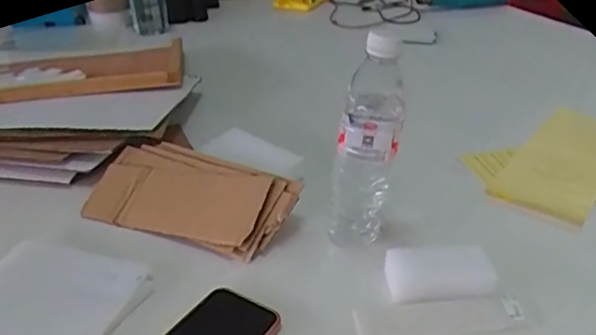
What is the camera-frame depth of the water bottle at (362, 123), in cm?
55.5
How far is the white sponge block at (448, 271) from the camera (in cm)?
53.0
